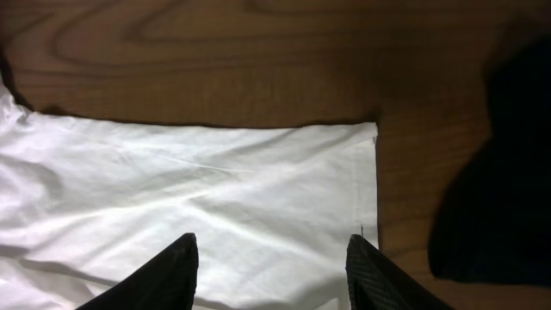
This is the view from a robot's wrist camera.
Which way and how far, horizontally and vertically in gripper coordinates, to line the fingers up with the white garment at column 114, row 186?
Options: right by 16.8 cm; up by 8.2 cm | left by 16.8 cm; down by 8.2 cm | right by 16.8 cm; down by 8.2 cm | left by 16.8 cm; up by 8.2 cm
left by 16.8 cm; down by 8.2 cm

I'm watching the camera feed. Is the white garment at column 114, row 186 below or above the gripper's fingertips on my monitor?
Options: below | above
above

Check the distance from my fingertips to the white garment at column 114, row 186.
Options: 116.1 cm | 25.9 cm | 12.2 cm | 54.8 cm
25.9 cm

